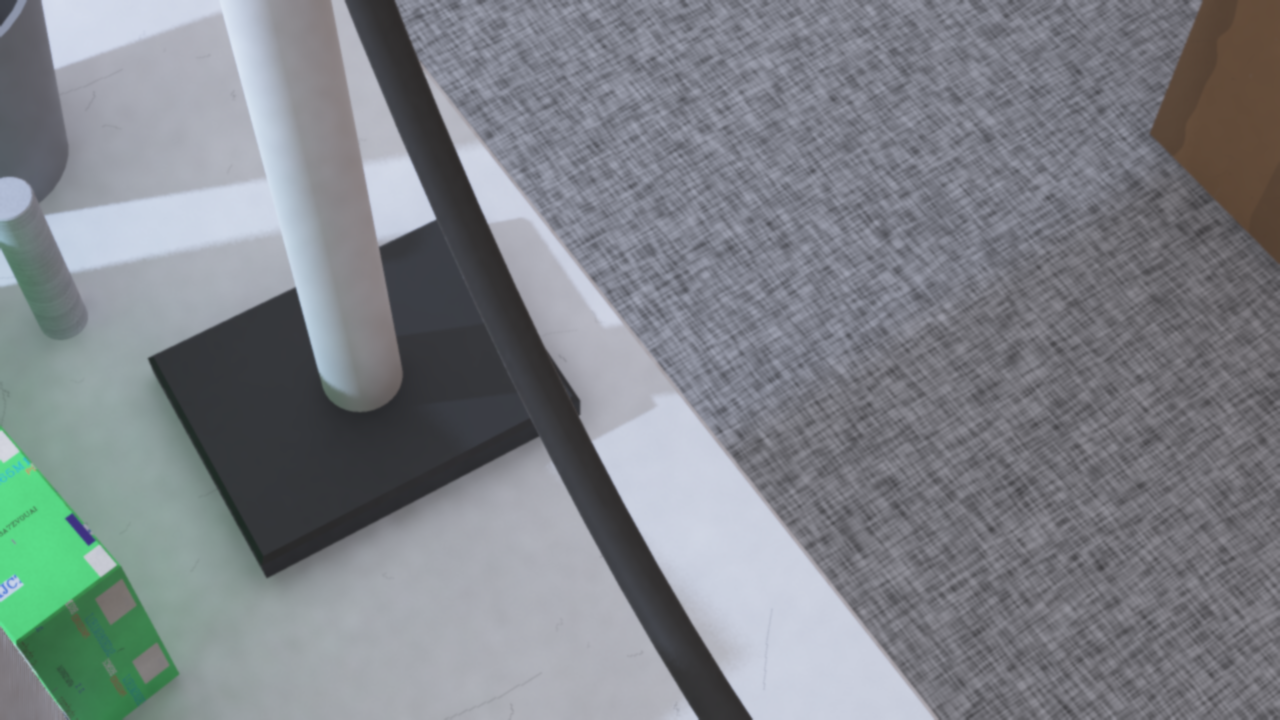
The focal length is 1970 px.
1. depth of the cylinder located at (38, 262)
~26.7 in.
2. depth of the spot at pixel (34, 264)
~26.7 in.
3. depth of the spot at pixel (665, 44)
~69.3 in.
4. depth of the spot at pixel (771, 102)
~68.1 in.
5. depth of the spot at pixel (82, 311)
~28.3 in.
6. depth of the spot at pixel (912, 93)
~68.3 in.
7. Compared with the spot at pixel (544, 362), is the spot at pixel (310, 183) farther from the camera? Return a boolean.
True
